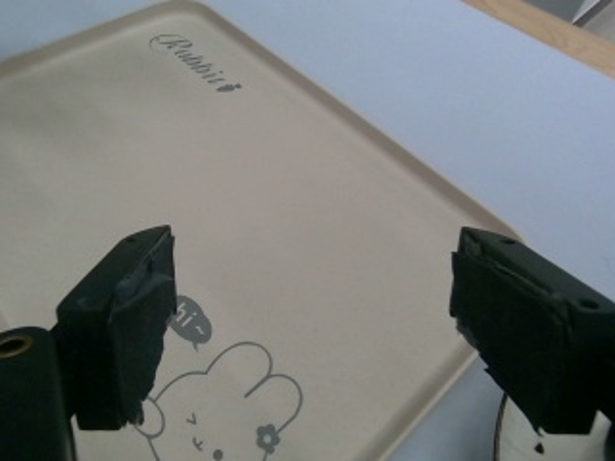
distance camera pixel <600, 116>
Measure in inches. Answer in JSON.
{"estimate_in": 13.8}
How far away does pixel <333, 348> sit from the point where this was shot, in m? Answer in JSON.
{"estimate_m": 0.223}
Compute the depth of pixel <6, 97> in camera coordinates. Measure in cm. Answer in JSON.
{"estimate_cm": 30.1}
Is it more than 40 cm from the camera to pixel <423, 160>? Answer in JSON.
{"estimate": false}
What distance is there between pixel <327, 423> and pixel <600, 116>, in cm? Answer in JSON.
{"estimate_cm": 32.7}
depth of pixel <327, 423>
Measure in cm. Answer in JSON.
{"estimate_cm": 20.3}
